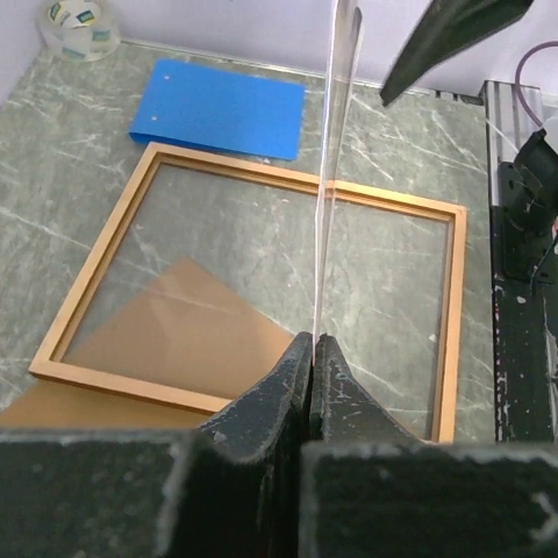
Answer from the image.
Operator: I need the length of the blue sheet. (Unit: mm) Digits only.
Robot: 226
